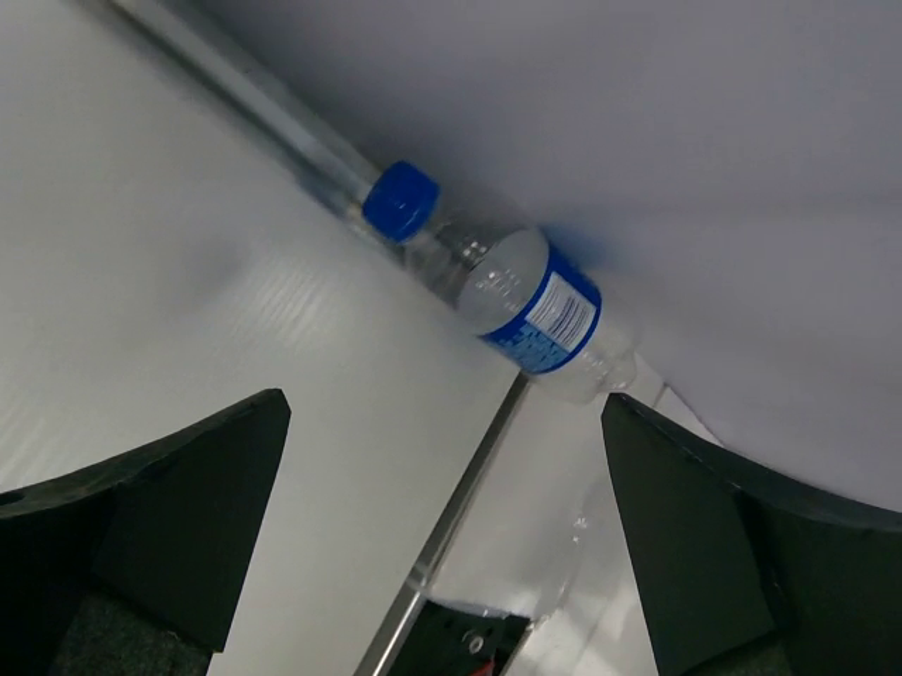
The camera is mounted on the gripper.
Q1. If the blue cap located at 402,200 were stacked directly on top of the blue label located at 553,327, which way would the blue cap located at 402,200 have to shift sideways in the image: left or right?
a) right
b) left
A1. a

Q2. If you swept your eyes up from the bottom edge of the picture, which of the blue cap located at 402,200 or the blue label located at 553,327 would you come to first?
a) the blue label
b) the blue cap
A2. a

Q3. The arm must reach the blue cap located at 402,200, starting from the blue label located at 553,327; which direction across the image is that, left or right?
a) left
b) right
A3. a

